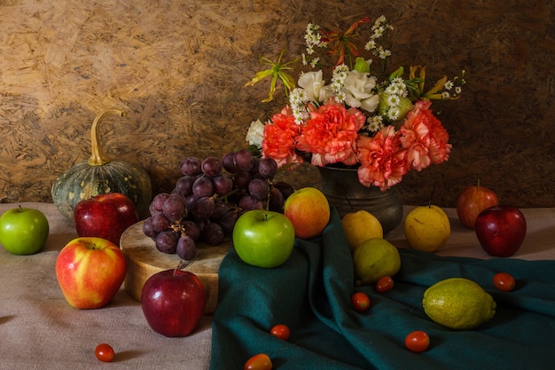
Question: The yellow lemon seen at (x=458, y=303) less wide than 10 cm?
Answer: yes

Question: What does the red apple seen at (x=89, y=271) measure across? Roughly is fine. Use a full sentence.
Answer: Edge to edge, the red apple seen at (x=89, y=271) spans 8 cm.

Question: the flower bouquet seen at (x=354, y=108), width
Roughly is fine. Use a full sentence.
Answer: In reality, the flower bouquet seen at (x=354, y=108) is 25 cm wide.

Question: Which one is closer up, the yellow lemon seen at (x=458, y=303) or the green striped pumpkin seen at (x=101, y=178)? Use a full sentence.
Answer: Weighing the yellow lemon seen at (x=458, y=303) against the green striped pumpkin seen at (x=101, y=178) for camera distance, the nearer is the yellow lemon.

